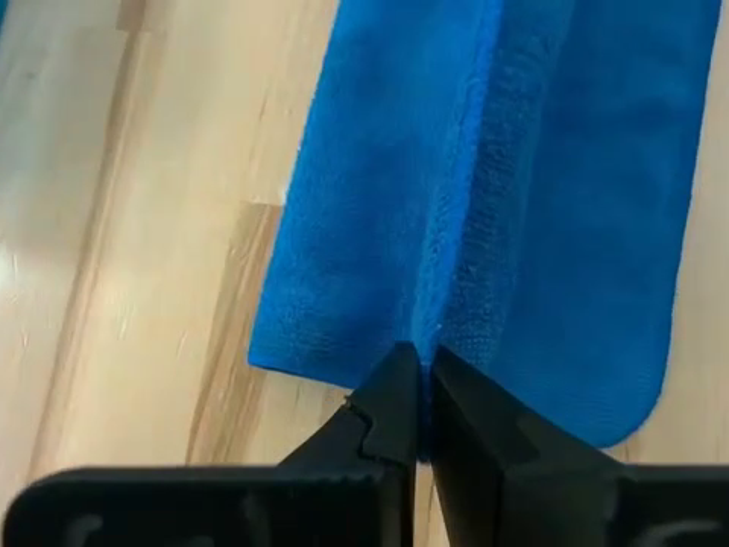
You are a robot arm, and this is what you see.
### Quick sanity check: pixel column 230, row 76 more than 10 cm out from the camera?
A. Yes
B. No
A.

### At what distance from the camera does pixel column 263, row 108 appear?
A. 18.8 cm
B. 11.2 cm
A.

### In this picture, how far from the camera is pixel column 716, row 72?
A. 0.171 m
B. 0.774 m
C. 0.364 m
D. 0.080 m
A.

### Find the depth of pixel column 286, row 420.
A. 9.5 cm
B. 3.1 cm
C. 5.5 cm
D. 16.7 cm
D.

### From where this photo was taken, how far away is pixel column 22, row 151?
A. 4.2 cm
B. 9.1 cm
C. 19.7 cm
C.

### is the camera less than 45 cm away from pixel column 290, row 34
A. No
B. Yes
B.

